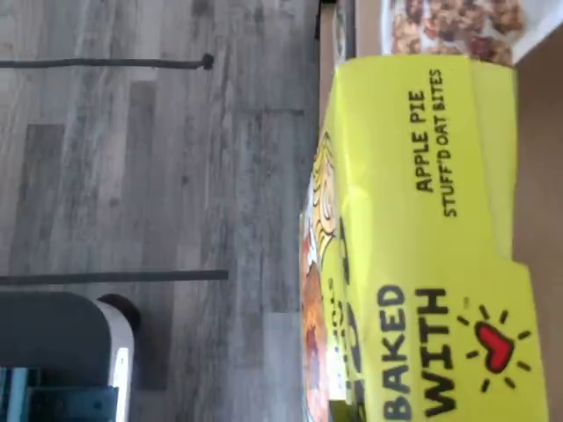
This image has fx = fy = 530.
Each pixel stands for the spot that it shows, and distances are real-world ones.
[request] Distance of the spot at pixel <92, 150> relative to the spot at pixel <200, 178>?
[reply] Roughly 23.1 centimeters.
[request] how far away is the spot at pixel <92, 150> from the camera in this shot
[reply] Roughly 109.5 centimeters.
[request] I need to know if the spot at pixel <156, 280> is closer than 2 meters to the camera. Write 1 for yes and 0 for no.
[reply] 1
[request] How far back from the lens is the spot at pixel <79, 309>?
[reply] Roughly 67.7 centimeters.
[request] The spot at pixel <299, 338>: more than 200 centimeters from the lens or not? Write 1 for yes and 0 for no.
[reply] 0
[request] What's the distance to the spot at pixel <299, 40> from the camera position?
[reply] Roughly 115.7 centimeters.
